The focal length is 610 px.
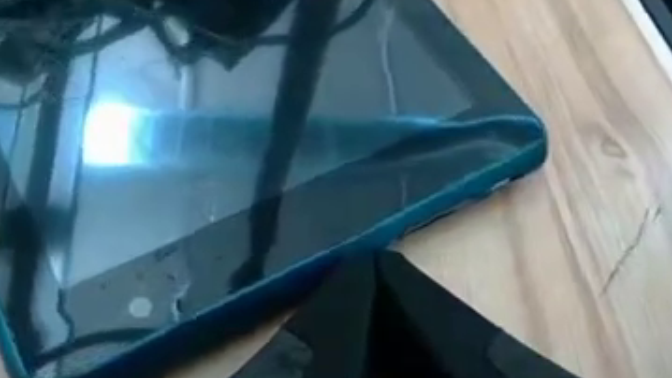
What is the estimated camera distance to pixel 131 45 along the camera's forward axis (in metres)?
0.12

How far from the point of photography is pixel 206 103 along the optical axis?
0.11 metres

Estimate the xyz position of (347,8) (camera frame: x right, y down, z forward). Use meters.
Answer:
(0.002, -0.039, 0.130)

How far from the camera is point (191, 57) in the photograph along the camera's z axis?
0.389 feet

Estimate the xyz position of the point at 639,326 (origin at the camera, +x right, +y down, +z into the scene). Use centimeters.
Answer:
(5.3, 2.4, 10.8)

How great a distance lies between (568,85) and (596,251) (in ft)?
0.14

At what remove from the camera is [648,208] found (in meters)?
0.12

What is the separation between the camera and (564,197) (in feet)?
0.40

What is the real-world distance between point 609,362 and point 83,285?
86mm

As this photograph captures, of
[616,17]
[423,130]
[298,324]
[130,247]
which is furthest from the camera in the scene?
[616,17]

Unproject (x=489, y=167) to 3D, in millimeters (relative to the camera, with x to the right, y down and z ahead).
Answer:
(28, -4, 112)

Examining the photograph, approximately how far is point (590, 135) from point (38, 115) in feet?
0.36

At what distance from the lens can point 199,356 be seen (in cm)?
9.8

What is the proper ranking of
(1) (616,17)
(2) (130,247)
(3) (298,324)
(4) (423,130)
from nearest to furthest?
1. (3) (298,324)
2. (2) (130,247)
3. (4) (423,130)
4. (1) (616,17)

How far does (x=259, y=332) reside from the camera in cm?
10.1

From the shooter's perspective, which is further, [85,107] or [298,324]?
[85,107]

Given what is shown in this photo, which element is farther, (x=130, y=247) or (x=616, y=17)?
(x=616, y=17)

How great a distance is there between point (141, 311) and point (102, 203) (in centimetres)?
2.0

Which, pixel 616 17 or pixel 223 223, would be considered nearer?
pixel 223 223

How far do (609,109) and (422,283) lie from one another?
0.243 feet

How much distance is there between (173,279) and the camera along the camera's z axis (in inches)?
3.71

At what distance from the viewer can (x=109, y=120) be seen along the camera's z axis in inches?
4.26

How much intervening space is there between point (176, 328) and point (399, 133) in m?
0.05
